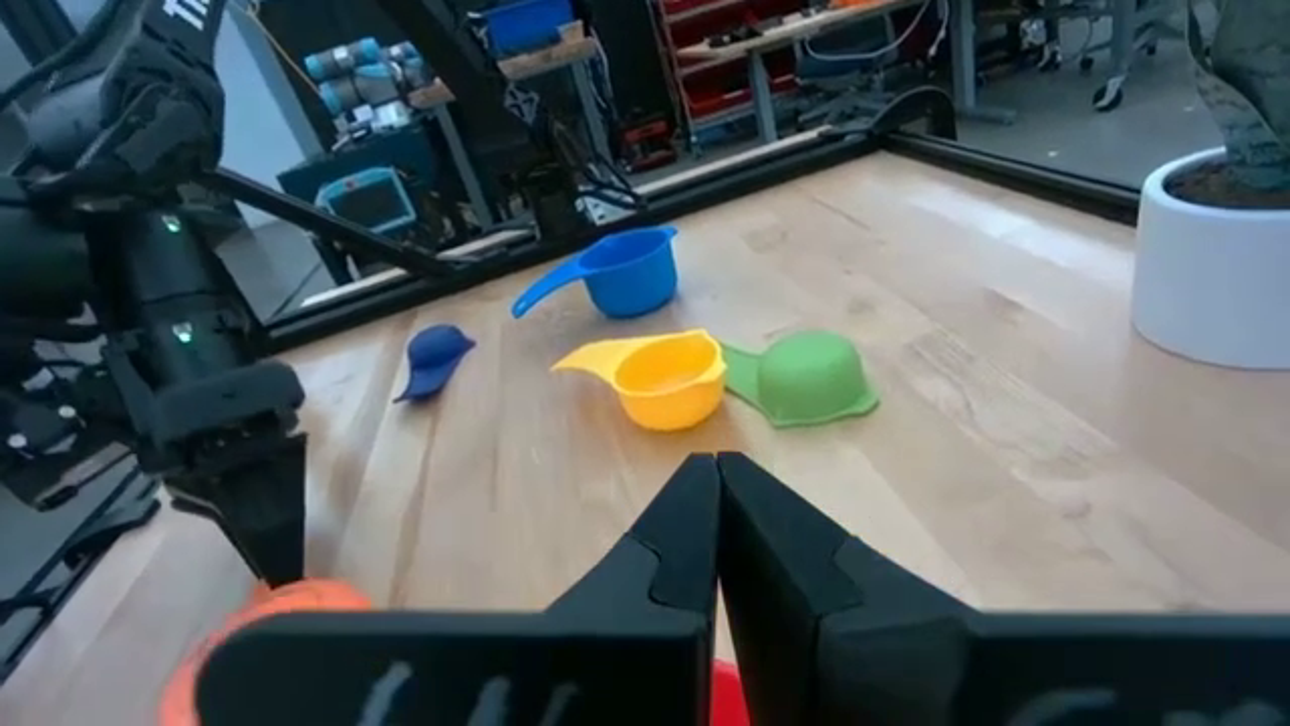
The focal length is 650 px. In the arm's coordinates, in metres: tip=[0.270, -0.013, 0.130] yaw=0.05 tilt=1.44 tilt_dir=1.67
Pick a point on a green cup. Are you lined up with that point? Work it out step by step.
Green cup: at (803, 382)
Where the gripper would land, going straight down: below the picture
Gap right in the picture ≈ 0.037 m
Gap up in the picture ≈ 0.208 m
Picture right, in the arm's axes = (cos(yaw), sin(yaw)) = (cos(0.05), sin(0.05)) = (0.999, 0.050)
Picture up, in the arm's axes = (-sin(yaw), cos(yaw)) = (-0.050, 0.999)
Move = gap right * picture right + gap up * picture up = 0.037 * (0.999, 0.050) + 0.208 * (-0.050, 0.999) = (0.027, 0.210) m
Goal = tip + move = (0.270, -0.013) + (0.027, 0.210) = (0.297, 0.197) m
Length of the move = sqrt(0.027^2 + 0.210^2) = 0.212 m
Lined up (within 0.02 m)? 0.212 >= 0.02, so no
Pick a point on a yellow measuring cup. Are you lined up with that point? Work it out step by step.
Yellow measuring cup: at (660, 370)
Where the gripper would land, going straight down: below the picture
Gap right in the picture ≈ -0.039 m
Gap up in the picture ≈ 0.259 m
Picture right, in the arm's axes = (cos(yaw), sin(yaw)) = (cos(0.05), sin(0.05)) = (0.999, 0.050)
Picture up, in the arm's axes = (-sin(yaw), cos(yaw)) = (-0.050, 0.999)
Move = gap right * picture right + gap up * picture up = -0.039 * (0.999, 0.050) + 0.259 * (-0.050, 0.999) = (-0.052, 0.257) m
Goal = tip + move = (0.270, -0.013) + (-0.052, 0.257) = (0.218, 0.244) m
Length of the move = sqrt((-0.052)^2 + 0.257^2) = 0.262 m
Lined up (within 0.02 m)? 0.262 >= 0.02, so no
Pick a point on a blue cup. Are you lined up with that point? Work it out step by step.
Blue cup: at (625, 269)
Where the gripper would land, going straight down: below the picture
Gap right in the picture ≈ -0.059 m
Gap up in the picture ≈ 0.387 m
Picture right, in the arm's axes = (cos(yaw), sin(yaw)) = (cos(0.05), sin(0.05)) = (0.999, 0.050)
Picture up, in the arm's axes = (-sin(yaw), cos(yaw)) = (-0.050, 0.999)
Move = gap right * picture right + gap up * picture up = -0.059 * (0.999, 0.050) + 0.387 * (-0.050, 0.999) = (-0.078, 0.384) m
Goal = tip + move = (0.270, -0.013) + (-0.078, 0.384) = (0.192, 0.371) m
Length of the move = sqrt((-0.078)^2 + 0.384^2) = 0.392 m
Lined up (within 0.02 m)? 0.392 >= 0.02, so no
